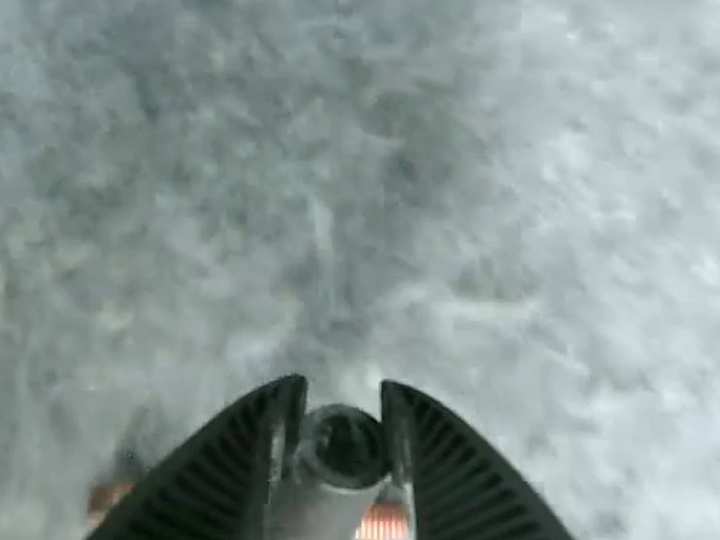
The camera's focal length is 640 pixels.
more remote of the grey metal sleeve @ (320,503) and pixel (646,206)	pixel (646,206)
the copper bolt @ (387,522) depth (from camera)	0.16 meters
the grey metal sleeve @ (320,503) distance from the copper bolt @ (387,522)	0.06 meters
distance camera to pixel (7,290)	0.15 meters
nearest pick (pixel (382,276), pixel (133,519))	pixel (133,519)
